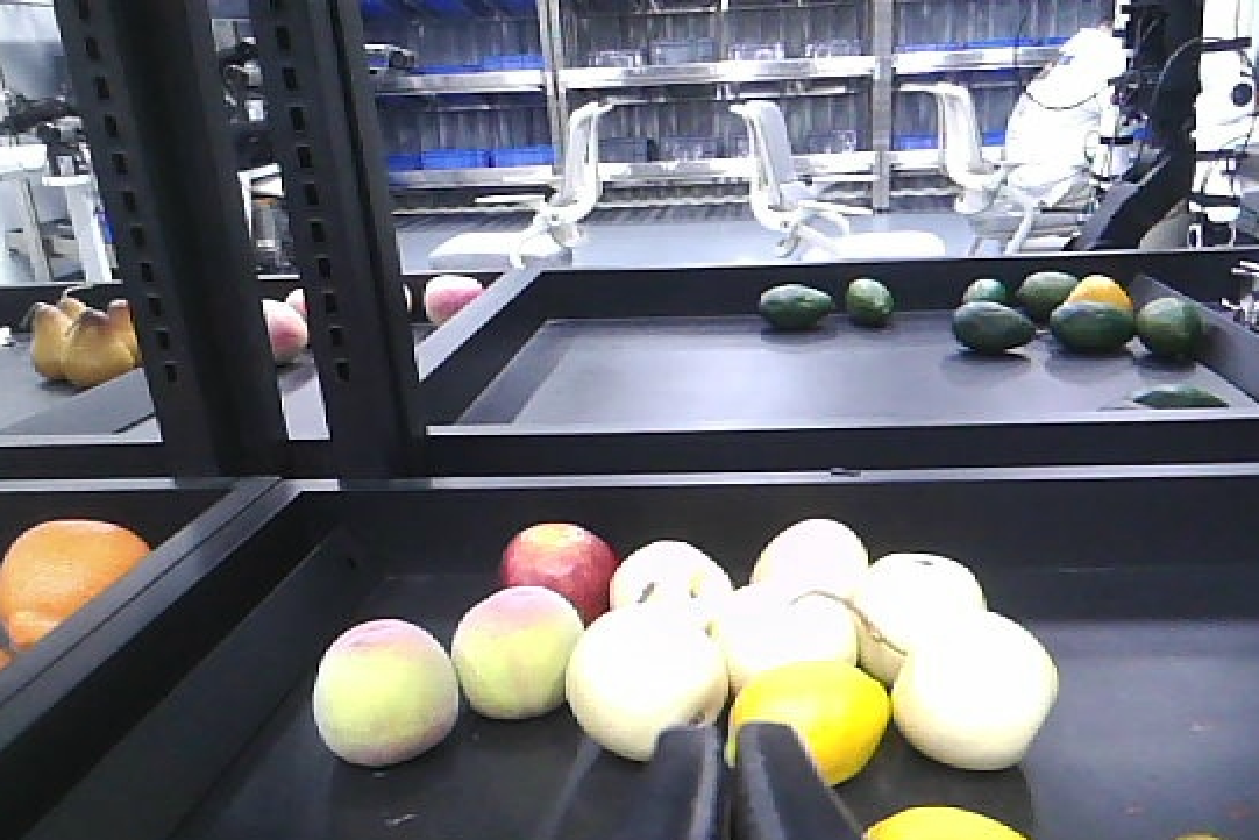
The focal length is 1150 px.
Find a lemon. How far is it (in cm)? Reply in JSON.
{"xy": [811, 710], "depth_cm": 56.4}
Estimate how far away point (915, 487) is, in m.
0.800
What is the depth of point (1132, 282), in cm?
151.4
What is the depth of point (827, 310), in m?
1.491
